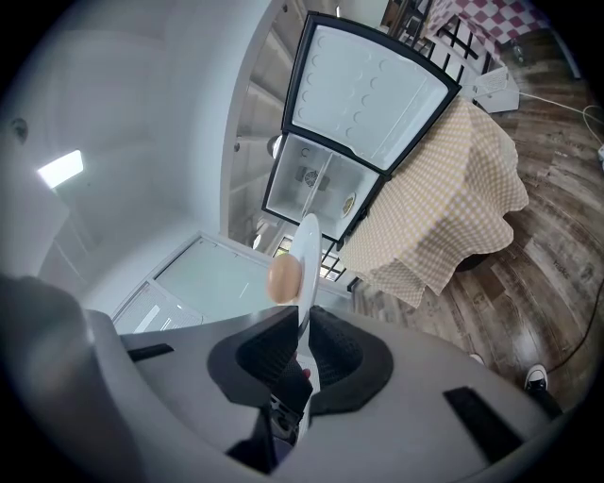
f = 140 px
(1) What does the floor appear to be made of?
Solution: The floor appears to be made of wood or wood-look planks.
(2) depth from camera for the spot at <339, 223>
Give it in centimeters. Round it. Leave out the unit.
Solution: 80
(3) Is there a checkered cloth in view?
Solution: Yes, there is a checkered cloth in view.
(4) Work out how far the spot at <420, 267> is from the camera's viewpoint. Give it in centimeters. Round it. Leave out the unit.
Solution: 32
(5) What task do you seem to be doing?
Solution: Moving a plate with an egg-shaped item on it
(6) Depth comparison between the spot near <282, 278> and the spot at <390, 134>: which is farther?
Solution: spot at <390, 134>
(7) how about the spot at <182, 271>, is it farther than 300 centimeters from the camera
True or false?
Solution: false
